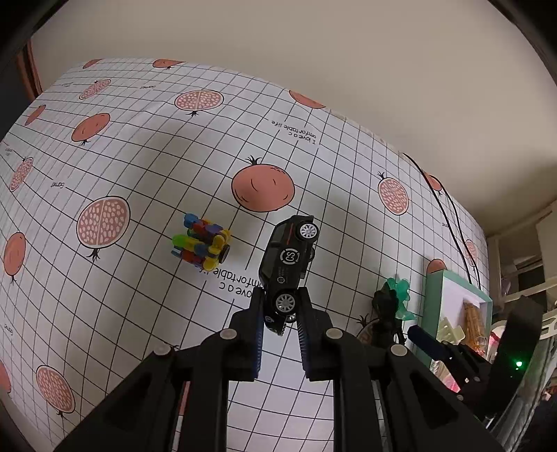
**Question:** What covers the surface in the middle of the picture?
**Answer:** a patterned tablecloth

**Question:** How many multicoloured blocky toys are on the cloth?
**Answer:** one

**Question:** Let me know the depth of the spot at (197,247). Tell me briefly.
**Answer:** The spot at (197,247) sits 0.15 m from the camera.

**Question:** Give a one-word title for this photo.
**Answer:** Tabletop

